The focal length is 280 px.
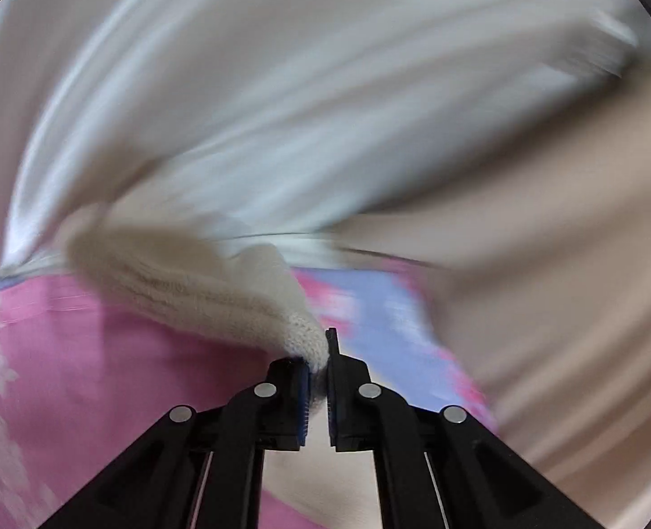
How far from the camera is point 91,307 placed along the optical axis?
119 millimetres

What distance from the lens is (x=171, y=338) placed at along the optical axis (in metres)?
0.145

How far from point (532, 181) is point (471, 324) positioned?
0.783 feet

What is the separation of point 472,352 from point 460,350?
22 millimetres

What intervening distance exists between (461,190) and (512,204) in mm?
68

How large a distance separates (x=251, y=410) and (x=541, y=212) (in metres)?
0.352

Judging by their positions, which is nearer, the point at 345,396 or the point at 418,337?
the point at 345,396

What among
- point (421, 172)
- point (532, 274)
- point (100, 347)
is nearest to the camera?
point (100, 347)

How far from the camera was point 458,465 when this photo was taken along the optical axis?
0.145 feet

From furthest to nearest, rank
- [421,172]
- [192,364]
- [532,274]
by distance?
[532,274]
[421,172]
[192,364]

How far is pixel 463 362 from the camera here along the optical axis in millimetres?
413

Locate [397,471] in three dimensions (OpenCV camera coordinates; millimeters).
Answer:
(15, 42, 44)

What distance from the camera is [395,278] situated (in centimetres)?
35.1

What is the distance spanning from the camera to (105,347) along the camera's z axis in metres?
0.116

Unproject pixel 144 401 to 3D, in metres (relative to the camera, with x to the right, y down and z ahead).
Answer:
(-0.102, 0.078, 0.118)

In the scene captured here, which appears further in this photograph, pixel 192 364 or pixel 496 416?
pixel 496 416

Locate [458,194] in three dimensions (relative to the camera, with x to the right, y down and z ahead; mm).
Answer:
(141, -74, 264)

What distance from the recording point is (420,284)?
417 mm

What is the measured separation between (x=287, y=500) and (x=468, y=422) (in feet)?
0.523

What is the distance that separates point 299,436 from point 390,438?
0.077 ft

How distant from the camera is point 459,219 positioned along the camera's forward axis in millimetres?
284

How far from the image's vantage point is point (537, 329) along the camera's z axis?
310 mm

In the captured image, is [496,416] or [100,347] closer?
[100,347]
